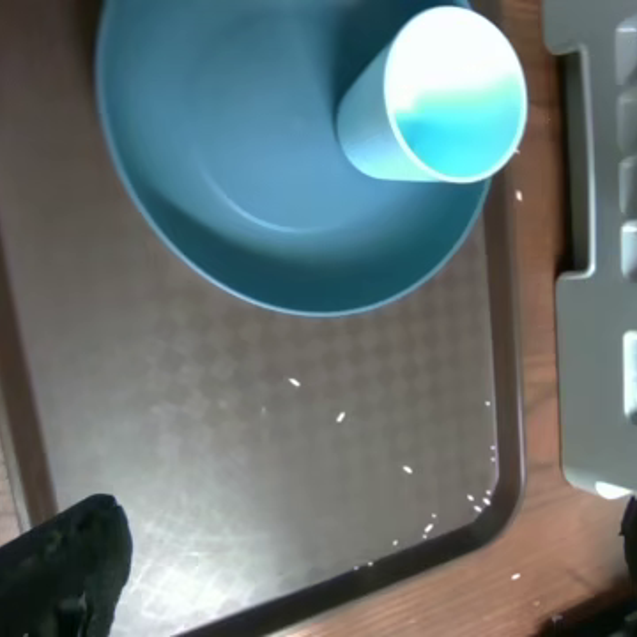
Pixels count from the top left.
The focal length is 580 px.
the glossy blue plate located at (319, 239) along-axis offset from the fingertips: 24.4 cm
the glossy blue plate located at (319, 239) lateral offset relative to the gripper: 3.0 cm to the left
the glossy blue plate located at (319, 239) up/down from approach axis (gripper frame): 3.2 cm down
